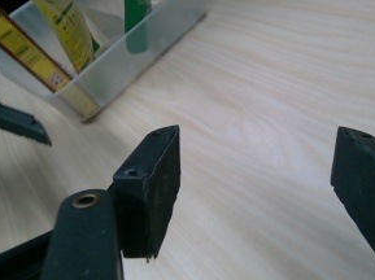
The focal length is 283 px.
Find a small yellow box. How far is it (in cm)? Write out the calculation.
Pixel: (22, 49)
Edges: (22, 72), (43, 50)
Apparent size = sqrt((43 - 22)**2 + (72 - 50)**2) = 30 px
True size ~ 2.7 cm
Depth = focal length * true size / apparent size = 283 * 2.7 / 30 = 25.5 cm
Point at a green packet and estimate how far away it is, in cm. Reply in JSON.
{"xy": [138, 8], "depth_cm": 28.9}
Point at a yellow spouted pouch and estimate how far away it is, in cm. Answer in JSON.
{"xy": [59, 13], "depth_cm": 26.4}
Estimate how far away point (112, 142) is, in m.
0.276
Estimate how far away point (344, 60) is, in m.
0.241
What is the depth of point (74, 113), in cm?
29.0
